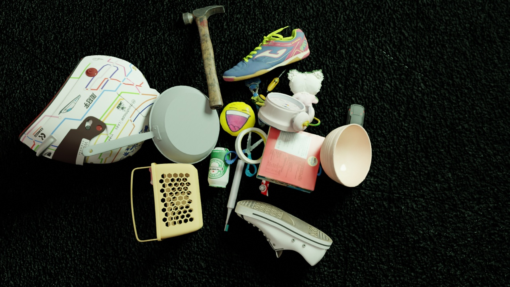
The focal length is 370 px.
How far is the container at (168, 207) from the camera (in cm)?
91.5
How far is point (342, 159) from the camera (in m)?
0.855
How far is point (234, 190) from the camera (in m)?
0.945
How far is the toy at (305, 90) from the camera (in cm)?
96.9
